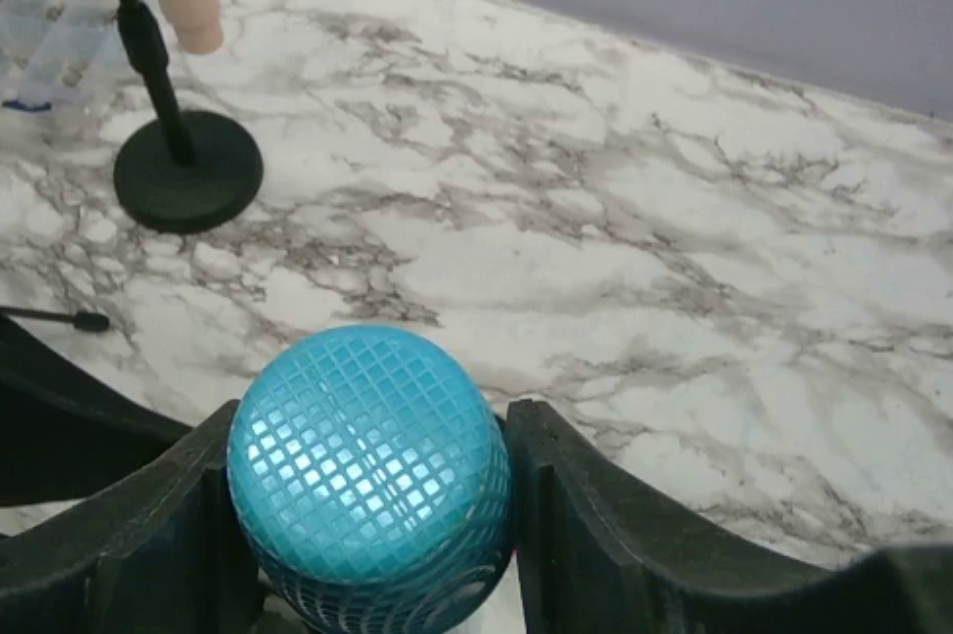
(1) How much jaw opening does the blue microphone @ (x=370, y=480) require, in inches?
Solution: ~1.6 in
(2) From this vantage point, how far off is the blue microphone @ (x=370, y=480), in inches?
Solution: ~4.2 in
